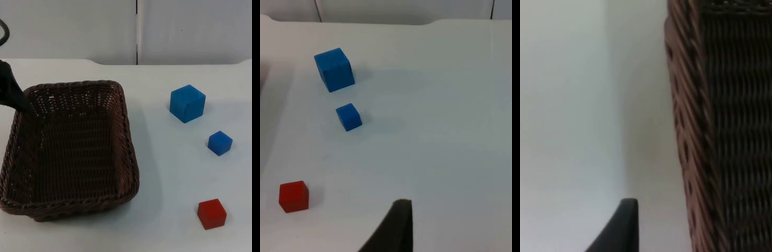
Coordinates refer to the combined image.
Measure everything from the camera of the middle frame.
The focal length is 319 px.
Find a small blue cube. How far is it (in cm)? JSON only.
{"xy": [348, 116], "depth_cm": 50.7}
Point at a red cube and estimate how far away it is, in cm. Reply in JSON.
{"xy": [294, 197], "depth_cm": 41.3}
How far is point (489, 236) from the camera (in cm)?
40.3
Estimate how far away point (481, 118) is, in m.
0.536
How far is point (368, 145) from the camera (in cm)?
50.2
